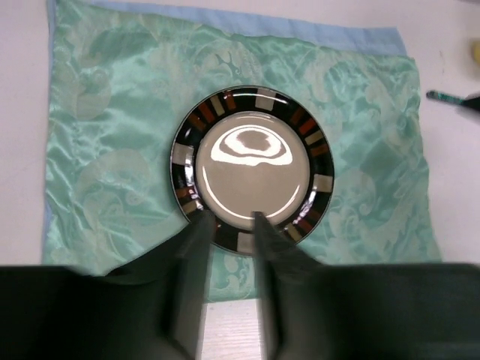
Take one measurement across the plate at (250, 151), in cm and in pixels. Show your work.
Physical size ≈ 22.2 cm
Edges: (174, 189), (329, 147)
Apparent size = √((329 - 174)² + (189 - 147)²) = 161 px
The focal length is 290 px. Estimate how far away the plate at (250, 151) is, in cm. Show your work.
Depth = focal length · physical size / apparent size = 290 · 22.2 / 161 = 40.0 cm
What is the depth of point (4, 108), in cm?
33.5
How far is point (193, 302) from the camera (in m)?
0.095
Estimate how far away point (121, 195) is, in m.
0.356
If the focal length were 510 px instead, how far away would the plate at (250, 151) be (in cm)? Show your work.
Depth = focal length · physical size / apparent size = 510 · 22.2 / 161 = 70.3 cm
